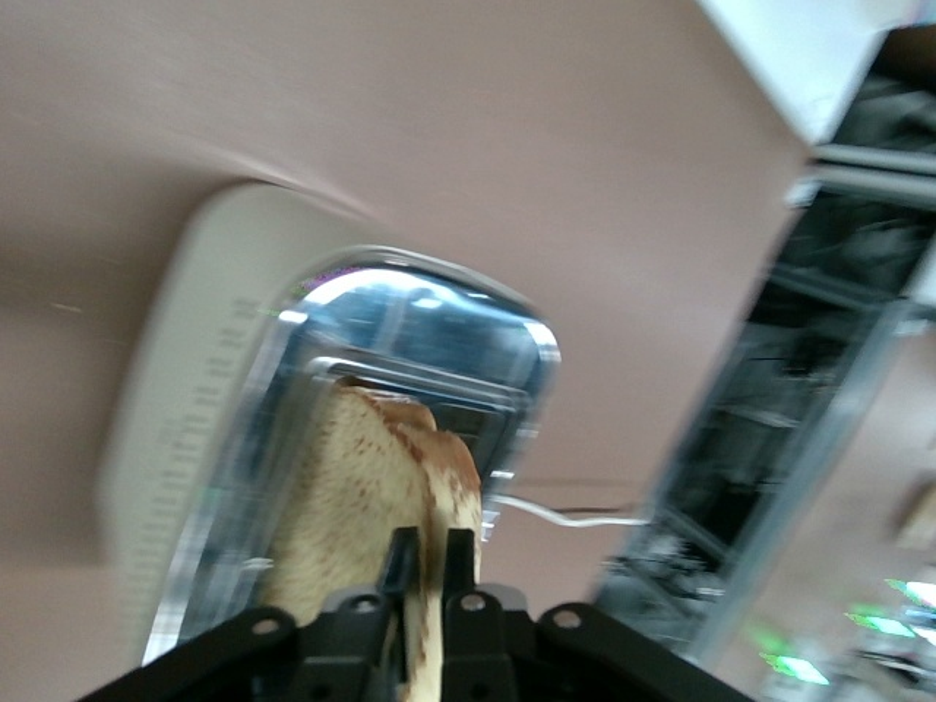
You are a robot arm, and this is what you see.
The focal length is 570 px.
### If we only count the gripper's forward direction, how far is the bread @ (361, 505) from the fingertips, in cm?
Approx. 1.9 cm.

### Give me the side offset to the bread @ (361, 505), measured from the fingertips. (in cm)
Left by 2.4 cm.

